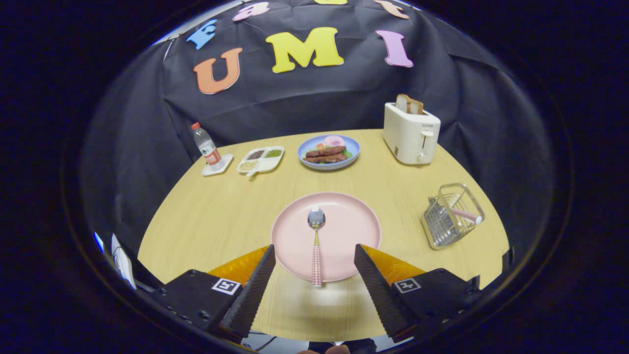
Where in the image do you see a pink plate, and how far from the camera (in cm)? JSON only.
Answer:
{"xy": [349, 221], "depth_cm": 29.9}

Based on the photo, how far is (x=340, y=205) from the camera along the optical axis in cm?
33.1

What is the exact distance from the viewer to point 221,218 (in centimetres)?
34.0

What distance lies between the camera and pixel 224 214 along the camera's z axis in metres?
0.35

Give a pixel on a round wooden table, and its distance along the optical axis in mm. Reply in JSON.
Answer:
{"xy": [221, 216], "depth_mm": 344}

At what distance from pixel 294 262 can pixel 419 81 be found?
0.99 m

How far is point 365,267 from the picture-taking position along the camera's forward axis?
0.350 ft

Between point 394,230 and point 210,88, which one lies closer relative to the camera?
point 394,230

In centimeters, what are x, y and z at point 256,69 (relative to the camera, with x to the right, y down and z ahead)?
(-30.7, -62.5, 53.5)

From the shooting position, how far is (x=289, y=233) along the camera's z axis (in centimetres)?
28.7

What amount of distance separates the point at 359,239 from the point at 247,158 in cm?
47.8

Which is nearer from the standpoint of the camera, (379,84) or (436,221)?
(436,221)

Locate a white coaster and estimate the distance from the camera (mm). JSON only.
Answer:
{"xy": [216, 168], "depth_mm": 507}

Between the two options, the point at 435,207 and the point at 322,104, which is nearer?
the point at 435,207

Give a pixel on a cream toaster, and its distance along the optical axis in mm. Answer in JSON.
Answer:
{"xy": [410, 132], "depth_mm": 353}

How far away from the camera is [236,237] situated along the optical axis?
0.960 feet

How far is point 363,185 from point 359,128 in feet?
1.63

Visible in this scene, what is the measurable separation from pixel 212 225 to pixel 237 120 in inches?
25.80

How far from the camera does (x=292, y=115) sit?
2.336 ft

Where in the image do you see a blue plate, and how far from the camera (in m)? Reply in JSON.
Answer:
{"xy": [305, 157], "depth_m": 0.480}

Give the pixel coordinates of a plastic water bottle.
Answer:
(207,147)

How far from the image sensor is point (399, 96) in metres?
0.41

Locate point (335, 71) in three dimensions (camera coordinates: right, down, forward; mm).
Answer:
(76, -585, 559)
